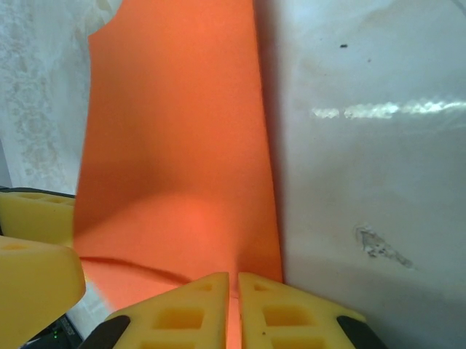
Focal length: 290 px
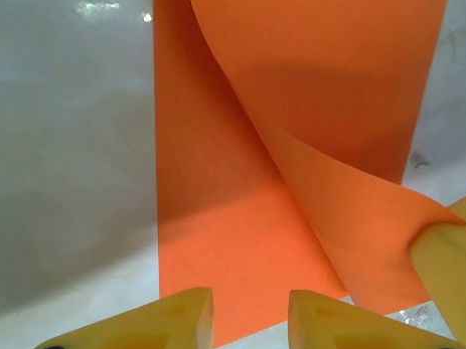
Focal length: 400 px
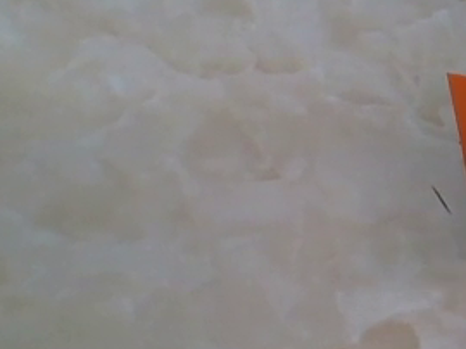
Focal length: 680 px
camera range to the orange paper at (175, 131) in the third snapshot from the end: 4 in.
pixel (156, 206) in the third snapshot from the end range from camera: 4 in.
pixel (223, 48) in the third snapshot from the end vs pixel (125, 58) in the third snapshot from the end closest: Pixel (223, 48) in the third snapshot from the end.
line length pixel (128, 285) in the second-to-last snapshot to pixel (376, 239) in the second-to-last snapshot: 3 in.
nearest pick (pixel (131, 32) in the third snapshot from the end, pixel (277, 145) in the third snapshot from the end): Pixel (277, 145) in the third snapshot from the end.
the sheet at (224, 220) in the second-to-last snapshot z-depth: 5 in.
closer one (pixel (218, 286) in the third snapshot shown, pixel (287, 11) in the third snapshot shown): Pixel (218, 286) in the third snapshot shown.
